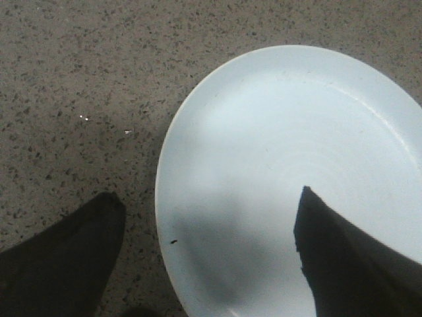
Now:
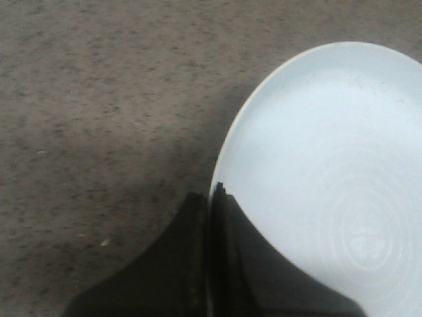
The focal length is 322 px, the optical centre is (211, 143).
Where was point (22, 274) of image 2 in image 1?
hidden
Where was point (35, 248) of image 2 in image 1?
hidden
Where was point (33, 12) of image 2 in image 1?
out of view
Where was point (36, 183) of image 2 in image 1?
[124, 163]
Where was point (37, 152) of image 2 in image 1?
[125, 131]
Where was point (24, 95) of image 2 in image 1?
[113, 72]
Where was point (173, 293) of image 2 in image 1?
on the gripper
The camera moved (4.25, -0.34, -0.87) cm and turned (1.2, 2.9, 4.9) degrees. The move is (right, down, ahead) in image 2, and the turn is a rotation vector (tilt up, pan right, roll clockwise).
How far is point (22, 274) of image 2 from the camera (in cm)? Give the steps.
Match in image 1: hidden, so can't triangulate
Depth by eye ≈ 16.5 cm
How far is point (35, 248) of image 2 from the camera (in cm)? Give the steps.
Match in image 1: hidden, so can't triangulate
Depth by eye ≈ 17.0 cm
